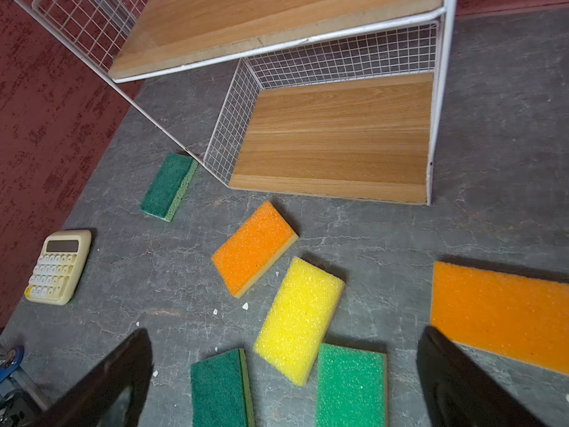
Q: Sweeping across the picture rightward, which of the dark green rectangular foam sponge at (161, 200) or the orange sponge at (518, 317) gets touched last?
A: the orange sponge
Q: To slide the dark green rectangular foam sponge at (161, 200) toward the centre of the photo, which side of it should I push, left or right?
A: left
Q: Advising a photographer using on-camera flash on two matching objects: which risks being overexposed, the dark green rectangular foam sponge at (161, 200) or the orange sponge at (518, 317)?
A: the orange sponge
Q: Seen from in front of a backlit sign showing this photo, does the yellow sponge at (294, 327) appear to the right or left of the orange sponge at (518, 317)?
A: left
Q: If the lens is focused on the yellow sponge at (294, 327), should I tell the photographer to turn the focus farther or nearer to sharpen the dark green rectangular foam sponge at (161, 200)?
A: farther
